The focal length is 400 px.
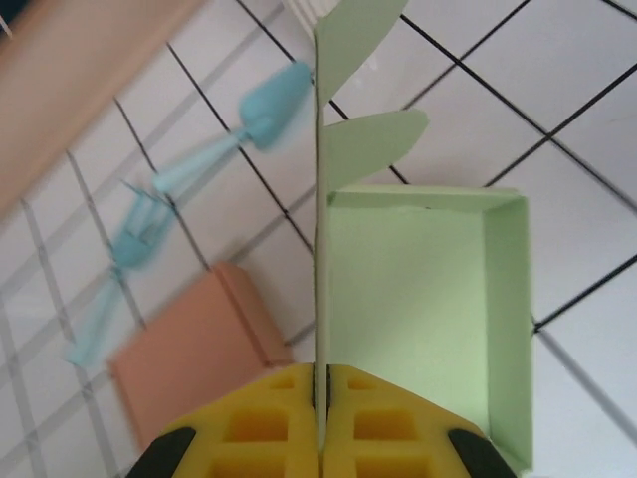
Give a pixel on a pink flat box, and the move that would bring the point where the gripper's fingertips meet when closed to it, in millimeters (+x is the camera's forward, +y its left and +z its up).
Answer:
[189,349], offset (240, 109, -57)

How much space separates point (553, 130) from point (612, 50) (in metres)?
0.070

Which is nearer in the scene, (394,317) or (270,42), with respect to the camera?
(394,317)

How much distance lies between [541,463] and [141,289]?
1.277ft

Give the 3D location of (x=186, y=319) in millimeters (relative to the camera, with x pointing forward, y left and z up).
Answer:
(341, 113, -68)

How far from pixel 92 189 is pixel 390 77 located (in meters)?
0.386

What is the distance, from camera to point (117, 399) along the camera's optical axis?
40.8 centimetres

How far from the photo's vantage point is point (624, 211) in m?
0.263

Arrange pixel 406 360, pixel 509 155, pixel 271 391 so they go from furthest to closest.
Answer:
pixel 509 155
pixel 406 360
pixel 271 391

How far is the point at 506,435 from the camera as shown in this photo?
223mm

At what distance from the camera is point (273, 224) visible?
1.228 feet

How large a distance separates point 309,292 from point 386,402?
274 millimetres

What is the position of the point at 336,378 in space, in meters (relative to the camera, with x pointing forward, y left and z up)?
(0.081, -0.004, -0.028)

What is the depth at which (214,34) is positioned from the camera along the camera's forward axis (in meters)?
0.461

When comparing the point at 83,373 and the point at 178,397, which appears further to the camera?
the point at 83,373

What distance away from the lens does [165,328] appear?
0.348m

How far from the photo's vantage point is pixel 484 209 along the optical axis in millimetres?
232

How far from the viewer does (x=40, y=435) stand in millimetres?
444
